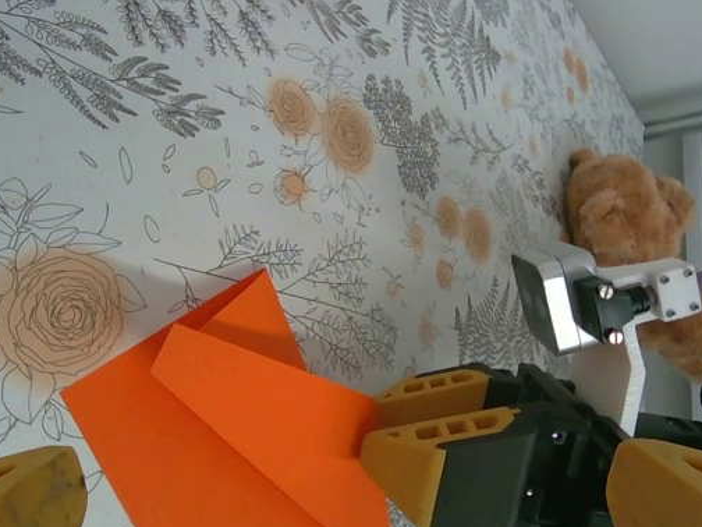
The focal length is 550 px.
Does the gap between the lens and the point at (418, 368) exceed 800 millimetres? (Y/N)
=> N
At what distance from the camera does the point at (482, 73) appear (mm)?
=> 426 millimetres
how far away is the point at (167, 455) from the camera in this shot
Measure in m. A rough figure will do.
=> 0.20 metres
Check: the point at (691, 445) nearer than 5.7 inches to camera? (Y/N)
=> N
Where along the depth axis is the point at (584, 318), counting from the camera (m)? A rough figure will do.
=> 0.22 metres
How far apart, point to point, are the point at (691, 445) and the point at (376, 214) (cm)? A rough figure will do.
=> 18 centimetres
